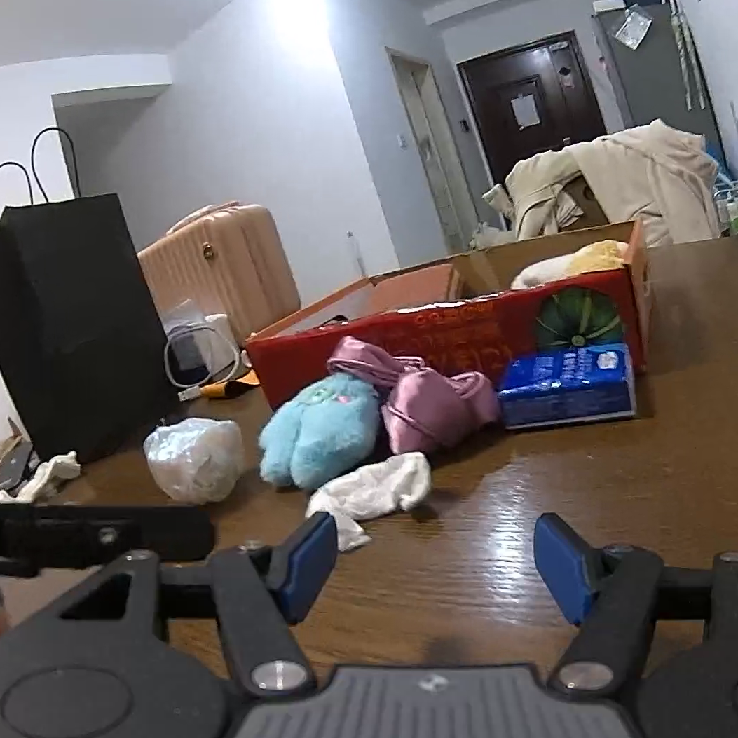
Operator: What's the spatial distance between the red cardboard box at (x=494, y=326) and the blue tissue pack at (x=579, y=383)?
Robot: around 8.3 cm
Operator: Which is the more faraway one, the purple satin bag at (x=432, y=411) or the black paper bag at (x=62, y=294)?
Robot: the black paper bag
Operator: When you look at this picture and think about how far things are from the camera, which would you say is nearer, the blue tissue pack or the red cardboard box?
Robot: the blue tissue pack
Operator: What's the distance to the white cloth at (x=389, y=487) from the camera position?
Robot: around 25.4 cm
